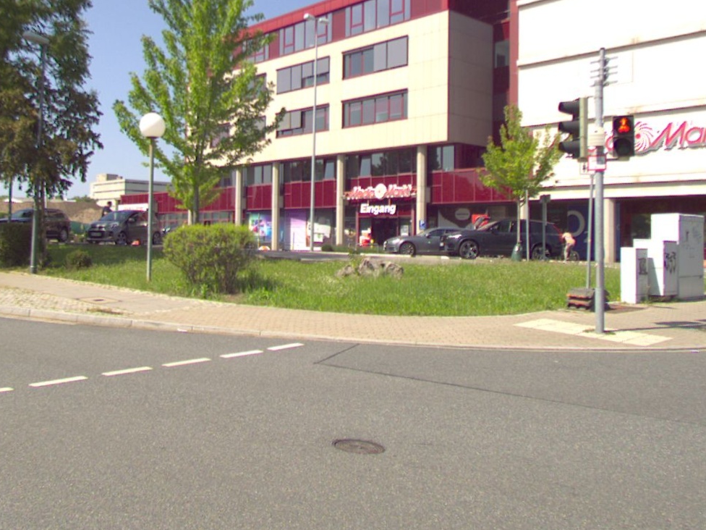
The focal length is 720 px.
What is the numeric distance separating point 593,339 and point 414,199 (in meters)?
40.1

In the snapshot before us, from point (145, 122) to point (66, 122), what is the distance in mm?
2539

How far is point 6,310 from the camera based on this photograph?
11.0 meters

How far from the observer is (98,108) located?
1879 cm

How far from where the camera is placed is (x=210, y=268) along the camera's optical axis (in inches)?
511

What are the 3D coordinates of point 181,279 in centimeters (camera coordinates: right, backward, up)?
(-349, -1447, -31)

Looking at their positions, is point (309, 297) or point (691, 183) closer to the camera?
point (309, 297)

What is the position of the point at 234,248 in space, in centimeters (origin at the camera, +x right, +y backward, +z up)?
(-211, -1275, 28)

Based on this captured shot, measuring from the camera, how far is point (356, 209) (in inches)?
2096

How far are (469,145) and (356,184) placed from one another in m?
9.20

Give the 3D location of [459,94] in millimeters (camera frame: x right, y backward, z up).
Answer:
(6813, -46982, 10701)

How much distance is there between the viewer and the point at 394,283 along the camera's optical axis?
42.5 feet

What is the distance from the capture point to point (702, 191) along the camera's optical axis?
3638 centimetres

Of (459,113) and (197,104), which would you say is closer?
(197,104)

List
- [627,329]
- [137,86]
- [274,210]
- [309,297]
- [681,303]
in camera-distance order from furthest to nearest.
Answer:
[274,210]
[137,86]
[681,303]
[309,297]
[627,329]

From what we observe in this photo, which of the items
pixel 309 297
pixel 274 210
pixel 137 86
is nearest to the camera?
pixel 309 297

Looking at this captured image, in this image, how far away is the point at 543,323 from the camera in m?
10.6

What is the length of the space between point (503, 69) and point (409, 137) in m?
7.86

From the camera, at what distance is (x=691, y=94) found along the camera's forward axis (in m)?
36.5

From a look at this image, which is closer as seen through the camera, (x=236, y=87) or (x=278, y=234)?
(x=236, y=87)

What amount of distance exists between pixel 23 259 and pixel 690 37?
32451 mm

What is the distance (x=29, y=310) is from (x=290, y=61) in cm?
4857

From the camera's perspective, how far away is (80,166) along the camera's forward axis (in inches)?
724
